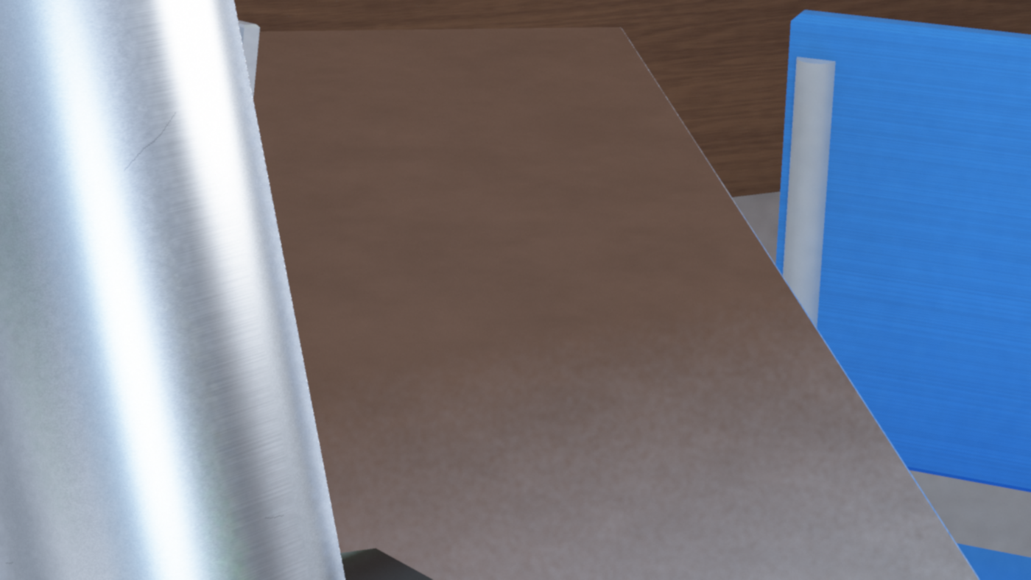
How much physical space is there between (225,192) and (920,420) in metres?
1.226

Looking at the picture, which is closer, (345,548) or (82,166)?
(82,166)

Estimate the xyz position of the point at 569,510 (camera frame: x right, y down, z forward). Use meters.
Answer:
(0.023, 0.093, 0.937)

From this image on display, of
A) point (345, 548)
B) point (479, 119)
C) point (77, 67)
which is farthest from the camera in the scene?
point (479, 119)

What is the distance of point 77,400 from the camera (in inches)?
17.49

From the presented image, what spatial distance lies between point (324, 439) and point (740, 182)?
114.85 inches

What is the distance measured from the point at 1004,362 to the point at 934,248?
96mm

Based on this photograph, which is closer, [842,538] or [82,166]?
[82,166]

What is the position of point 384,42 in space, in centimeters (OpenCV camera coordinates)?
(-9.7, -18.5, 166.0)

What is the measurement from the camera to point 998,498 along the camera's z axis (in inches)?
109.26

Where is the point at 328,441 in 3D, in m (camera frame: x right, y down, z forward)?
(-0.084, 0.068, 0.997)

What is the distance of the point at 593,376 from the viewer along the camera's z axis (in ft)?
3.518

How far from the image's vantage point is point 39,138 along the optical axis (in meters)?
0.436

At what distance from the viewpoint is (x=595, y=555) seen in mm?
900

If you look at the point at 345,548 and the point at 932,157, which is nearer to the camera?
the point at 345,548

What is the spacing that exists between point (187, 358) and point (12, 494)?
47 mm

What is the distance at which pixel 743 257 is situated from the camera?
48.52 inches

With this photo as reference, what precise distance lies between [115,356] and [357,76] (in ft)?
3.738

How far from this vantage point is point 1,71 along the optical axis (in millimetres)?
434

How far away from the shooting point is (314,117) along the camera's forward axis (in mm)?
1474

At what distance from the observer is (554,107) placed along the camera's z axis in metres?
1.506

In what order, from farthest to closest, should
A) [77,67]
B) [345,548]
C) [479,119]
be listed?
1. [479,119]
2. [345,548]
3. [77,67]

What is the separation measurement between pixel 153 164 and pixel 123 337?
3.5 centimetres
